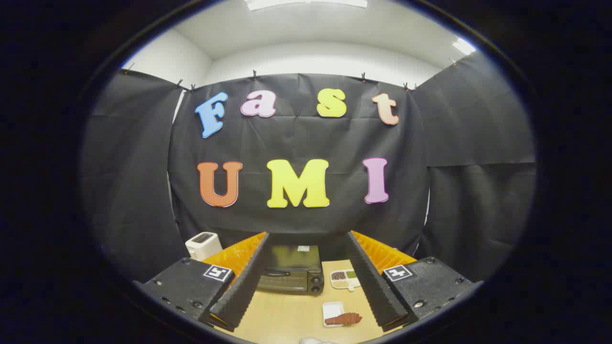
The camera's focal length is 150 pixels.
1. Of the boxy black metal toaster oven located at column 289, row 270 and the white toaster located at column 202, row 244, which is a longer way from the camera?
the white toaster
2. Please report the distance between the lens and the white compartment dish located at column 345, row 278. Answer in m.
approximately 0.553m
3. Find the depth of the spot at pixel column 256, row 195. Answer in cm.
approximately 83.7cm
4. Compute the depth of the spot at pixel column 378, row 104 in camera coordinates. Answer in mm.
approximately 886mm
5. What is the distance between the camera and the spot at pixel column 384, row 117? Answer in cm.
approximately 88.3cm
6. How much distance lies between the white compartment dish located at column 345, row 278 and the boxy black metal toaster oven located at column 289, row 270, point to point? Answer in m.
approximately 0.326m
